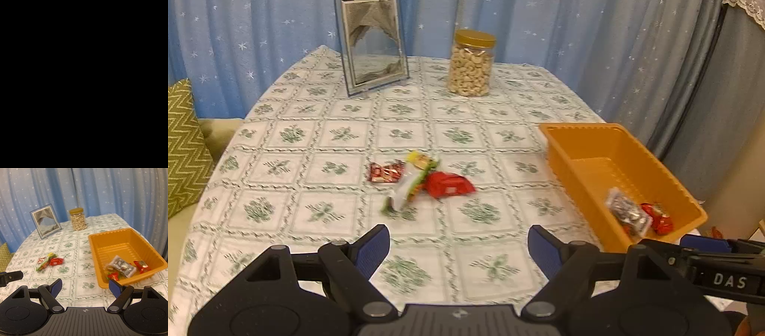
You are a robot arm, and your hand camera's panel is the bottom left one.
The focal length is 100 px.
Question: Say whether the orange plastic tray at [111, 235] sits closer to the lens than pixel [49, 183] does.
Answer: Yes.

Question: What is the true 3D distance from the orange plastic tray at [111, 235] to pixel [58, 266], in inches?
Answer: About 10 in.

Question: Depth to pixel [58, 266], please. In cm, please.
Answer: About 39 cm.

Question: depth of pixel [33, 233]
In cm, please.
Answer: About 78 cm.

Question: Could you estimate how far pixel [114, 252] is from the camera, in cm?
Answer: About 39 cm.

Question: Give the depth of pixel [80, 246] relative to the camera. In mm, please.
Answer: About 474 mm.

